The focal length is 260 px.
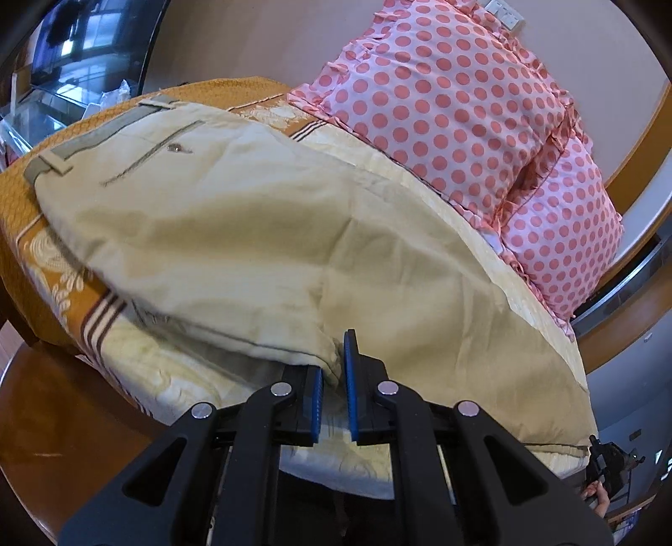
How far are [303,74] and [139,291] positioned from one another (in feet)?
1.948

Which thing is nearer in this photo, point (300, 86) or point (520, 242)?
point (300, 86)

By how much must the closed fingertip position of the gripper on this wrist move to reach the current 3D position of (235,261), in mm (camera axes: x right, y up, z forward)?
(-54, 42, 2)

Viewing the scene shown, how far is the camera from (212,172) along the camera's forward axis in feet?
0.521

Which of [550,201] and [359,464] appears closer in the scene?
[359,464]

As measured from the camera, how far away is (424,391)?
0.154 metres

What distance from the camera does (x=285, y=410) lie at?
71 mm

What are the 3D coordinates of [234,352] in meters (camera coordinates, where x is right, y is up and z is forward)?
(-0.046, -0.036, 0.109)

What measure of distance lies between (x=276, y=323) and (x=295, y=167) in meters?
0.155

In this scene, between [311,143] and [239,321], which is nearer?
[239,321]

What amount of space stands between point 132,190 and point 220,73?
614 millimetres

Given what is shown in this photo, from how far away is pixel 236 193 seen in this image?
6.00 inches

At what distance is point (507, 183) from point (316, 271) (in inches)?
19.72

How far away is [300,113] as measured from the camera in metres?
0.364

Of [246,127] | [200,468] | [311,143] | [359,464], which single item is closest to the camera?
[200,468]

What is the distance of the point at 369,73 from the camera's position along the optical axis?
352 mm

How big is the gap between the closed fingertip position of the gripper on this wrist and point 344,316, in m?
0.024

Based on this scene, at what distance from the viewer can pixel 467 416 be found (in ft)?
0.199

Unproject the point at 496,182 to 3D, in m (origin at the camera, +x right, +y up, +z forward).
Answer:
(0.323, 0.184, 0.423)

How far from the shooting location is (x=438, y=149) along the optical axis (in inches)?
15.73

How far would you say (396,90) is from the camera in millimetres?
357

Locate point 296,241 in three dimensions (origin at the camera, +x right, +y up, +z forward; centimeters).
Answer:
(-2.5, 2.0, 16.1)

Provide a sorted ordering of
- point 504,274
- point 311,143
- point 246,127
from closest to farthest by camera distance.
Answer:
point 246,127 → point 311,143 → point 504,274

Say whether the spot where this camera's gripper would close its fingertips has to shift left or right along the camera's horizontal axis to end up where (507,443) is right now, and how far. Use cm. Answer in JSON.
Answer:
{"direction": "right", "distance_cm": 4.7}

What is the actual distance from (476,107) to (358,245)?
41.1 centimetres

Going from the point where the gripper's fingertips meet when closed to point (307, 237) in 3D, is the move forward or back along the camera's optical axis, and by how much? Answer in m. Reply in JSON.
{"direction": "forward", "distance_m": 0.037}
